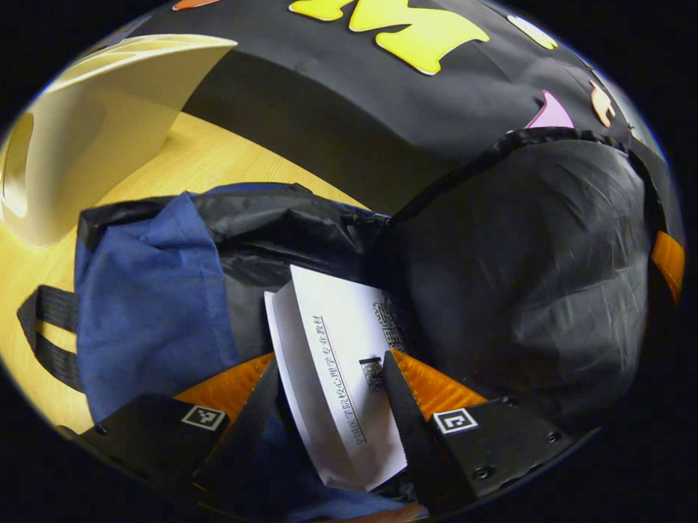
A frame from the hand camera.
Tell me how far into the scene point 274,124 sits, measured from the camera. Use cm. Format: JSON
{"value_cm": 35.2}
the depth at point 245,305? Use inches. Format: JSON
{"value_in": 6.0}
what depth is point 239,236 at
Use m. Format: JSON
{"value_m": 0.165}
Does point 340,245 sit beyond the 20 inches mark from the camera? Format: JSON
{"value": false}
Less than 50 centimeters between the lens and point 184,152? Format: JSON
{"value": true}
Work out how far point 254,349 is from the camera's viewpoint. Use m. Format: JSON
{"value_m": 0.138}
